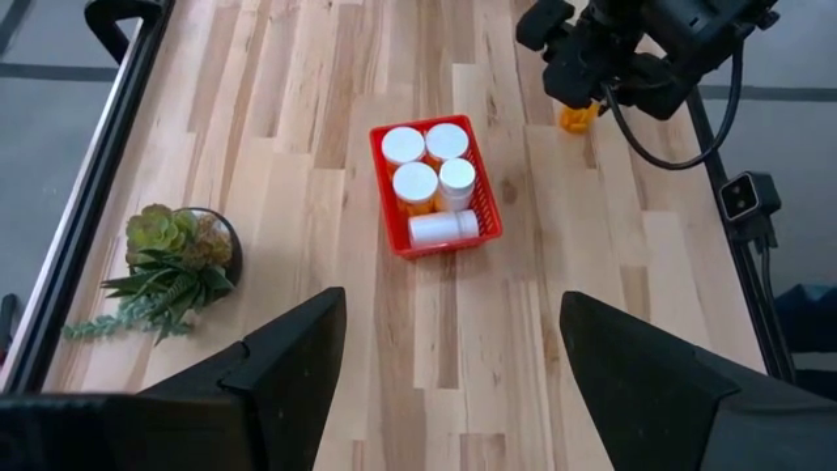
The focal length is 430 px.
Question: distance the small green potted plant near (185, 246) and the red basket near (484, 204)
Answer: about 28.6 cm

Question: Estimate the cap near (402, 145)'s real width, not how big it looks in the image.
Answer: about 4.4 cm

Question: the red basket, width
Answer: about 11.3 cm

